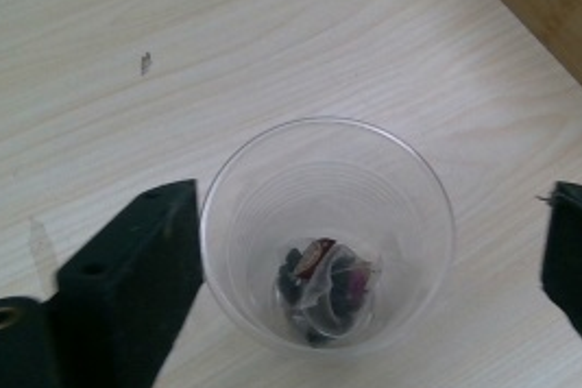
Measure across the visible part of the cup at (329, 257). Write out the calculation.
Physical span ≈ 11.7 cm
Endpoints: (319, 116), (337, 349)
Span in pixels = √((337 − 319)² + (349 − 116)²) = 234 px
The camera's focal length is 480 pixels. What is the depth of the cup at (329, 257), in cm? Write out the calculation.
Distance = focal length × physical span / span in pixels = 480 × 11.7 / 234 = 24.0 cm
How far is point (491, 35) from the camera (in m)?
0.282
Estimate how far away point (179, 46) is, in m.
0.277
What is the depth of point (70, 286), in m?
0.063
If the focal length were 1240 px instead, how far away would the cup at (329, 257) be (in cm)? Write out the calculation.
Distance = focal length × physical span / span in pixels = 1240 × 11.7 / 234 = 62.0 cm
